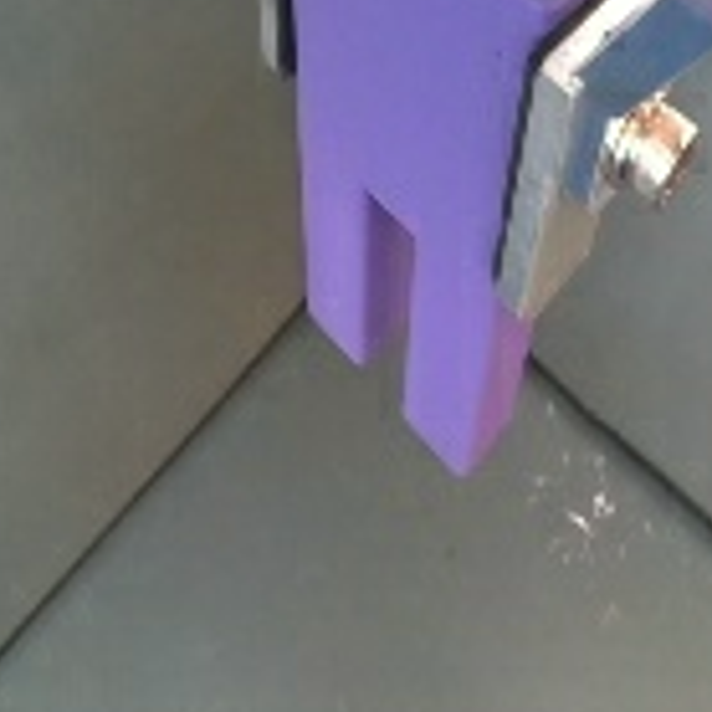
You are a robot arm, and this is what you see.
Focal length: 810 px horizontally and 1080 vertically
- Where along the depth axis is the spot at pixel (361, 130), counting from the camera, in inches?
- Looks like 6.1 in.
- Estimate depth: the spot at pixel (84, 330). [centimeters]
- 39.5 cm from the camera.
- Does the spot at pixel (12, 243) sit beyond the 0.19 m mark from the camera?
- yes
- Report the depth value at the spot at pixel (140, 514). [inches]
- 16.5 in, roughly.
